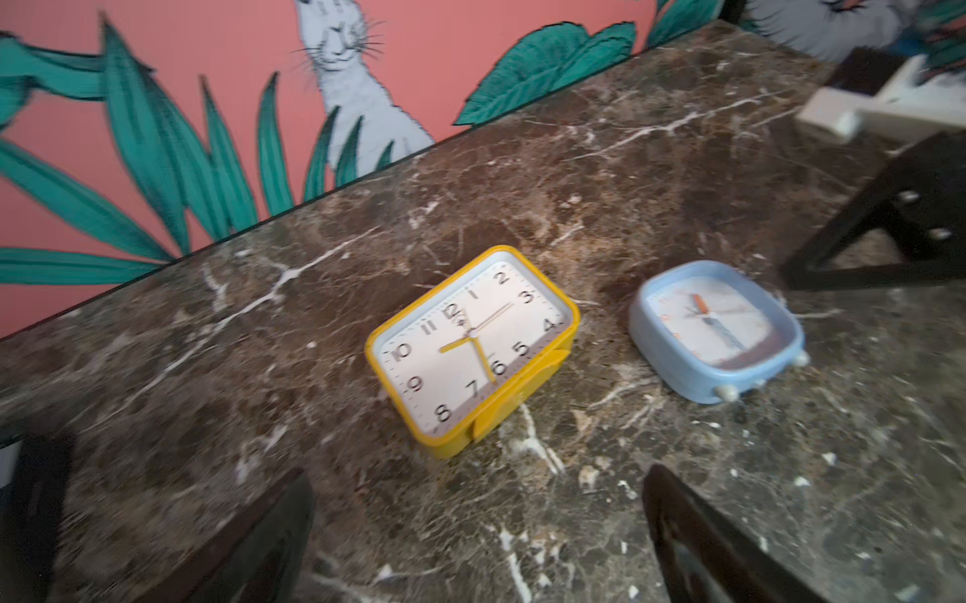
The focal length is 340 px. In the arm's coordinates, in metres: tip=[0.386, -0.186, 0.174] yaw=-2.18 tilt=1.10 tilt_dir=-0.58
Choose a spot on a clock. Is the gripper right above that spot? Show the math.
Clock: at (461, 357)
Spot straight below the gripper: (490, 524)
Offset right in the picture: about -0.018 m
Offset up in the picture: about 0.099 m
Picture right, in the arm's axes = (cos(yaw), sin(yaw)) = (cos(-2.18), sin(-2.18)) = (-0.572, -0.820)
Picture up, in the arm's axes = (-sin(yaw), cos(yaw)) = (0.820, -0.572)
Move = offset right * picture right + offset up * picture up = -0.018 * (-0.572, -0.820) + 0.099 * (0.820, -0.572) = (0.091, -0.042) m
Goal = tip + move = (0.386, -0.186) + (0.091, -0.042) = (0.477, -0.228) m
Distance to move = sqrt(0.091^2 + (-0.042)^2) = 0.100 m
Lined up (within 0.02 m)? 0.100 >= 0.02, so no
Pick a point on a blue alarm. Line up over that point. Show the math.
Blue alarm: at (716, 333)
Spot straight below the gripper: (490, 524)
Offset right in the picture: about 0.165 m
Offset up in the picture: about 0.103 m
Picture right, in the arm's axes = (cos(yaw), sin(yaw)) = (cos(-2.18), sin(-2.18)) = (-0.572, -0.820)
Picture up, in the arm's axes = (-sin(yaw), cos(yaw)) = (0.820, -0.572)
Move = offset right * picture right + offset up * picture up = 0.165 * (-0.572, -0.820) + 0.103 * (0.820, -0.572) = (-0.010, -0.194) m
Goal = tip + move = (0.386, -0.186) + (-0.010, -0.194) = (0.376, -0.380) m
Distance to move = sqrt((-0.010)^2 + (-0.194)^2) = 0.194 m
Lined up to begin with (within 0.02 m)? 0.194 >= 0.02, so no
